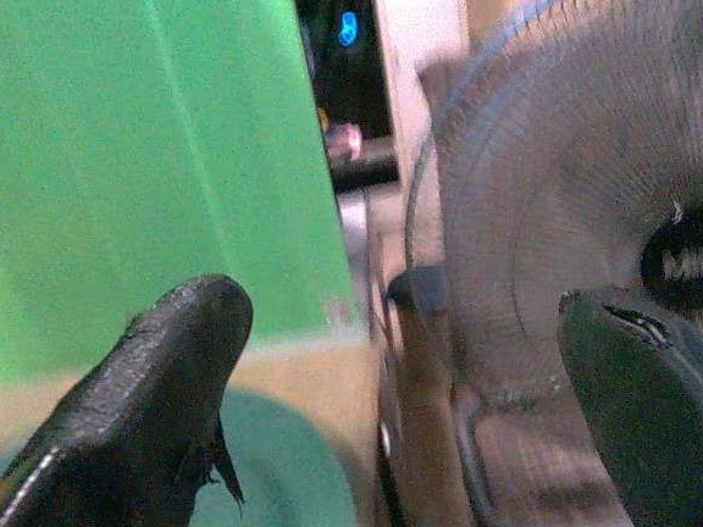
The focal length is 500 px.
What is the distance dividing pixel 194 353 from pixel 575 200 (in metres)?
0.344

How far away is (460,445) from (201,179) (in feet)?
1.440

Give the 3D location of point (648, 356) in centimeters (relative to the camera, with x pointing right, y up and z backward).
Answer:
(4.3, -1.4, -7.1)

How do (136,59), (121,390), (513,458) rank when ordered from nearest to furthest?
(121,390), (136,59), (513,458)

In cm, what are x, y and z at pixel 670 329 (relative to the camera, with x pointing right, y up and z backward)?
(4.8, -1.0, -7.3)

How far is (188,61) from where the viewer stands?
0.290 m

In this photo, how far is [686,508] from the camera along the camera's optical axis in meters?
0.063

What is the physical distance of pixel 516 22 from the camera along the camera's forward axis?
0.339 metres

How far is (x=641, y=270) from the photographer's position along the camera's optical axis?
1.171 ft

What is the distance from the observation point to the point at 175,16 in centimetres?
28.1

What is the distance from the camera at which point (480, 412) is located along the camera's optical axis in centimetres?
62.8

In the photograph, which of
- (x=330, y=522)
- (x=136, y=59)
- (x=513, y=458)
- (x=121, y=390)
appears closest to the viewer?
(x=121, y=390)

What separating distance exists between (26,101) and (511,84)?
317 millimetres

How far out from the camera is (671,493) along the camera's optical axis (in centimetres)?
6.6

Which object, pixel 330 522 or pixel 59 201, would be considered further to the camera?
pixel 59 201

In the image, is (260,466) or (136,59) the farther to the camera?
(136,59)

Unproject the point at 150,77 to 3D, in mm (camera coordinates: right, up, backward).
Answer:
(-119, 110, -294)

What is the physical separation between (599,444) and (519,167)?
12.09 inches

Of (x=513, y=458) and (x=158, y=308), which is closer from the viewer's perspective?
(x=158, y=308)

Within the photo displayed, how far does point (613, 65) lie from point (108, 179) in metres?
0.342

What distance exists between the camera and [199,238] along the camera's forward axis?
13.11 inches

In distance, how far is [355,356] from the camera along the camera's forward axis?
0.345 metres

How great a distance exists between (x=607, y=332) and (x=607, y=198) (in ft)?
1.023
